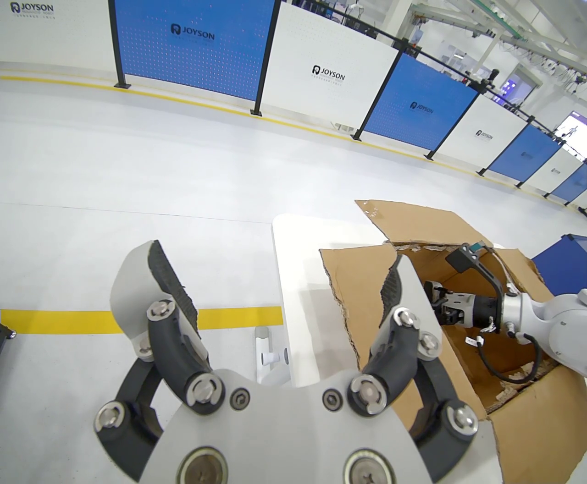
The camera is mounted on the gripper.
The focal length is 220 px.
(1) When you look at this photo, can you tell me which of the two, pixel 207,280 or pixel 305,318, is positioned farther away from the camera that took it?
1: pixel 207,280
2: pixel 305,318
Solution: 1
(2) When you look at this photo, can you tell me which of the two, pixel 489,191 or pixel 317,153, is positioned farther away from the camera that took it?
1: pixel 317,153
2: pixel 489,191
Solution: 2
(3) When you look at this photo, can you tell me which of the two, pixel 340,235 or pixel 84,323, is positioned farther away from the camera that took it?
1: pixel 84,323
2: pixel 340,235
Solution: 1
(4) Estimate the camera's range to pixel 385,133.
1: 293.4 cm
2: 552.3 cm
Solution: 1
(5) I'm wondering how far pixel 340,235 is from pixel 385,133.
1: 307.5 cm
2: 434.7 cm
3: 217.5 cm
4: 614.4 cm
Solution: 1
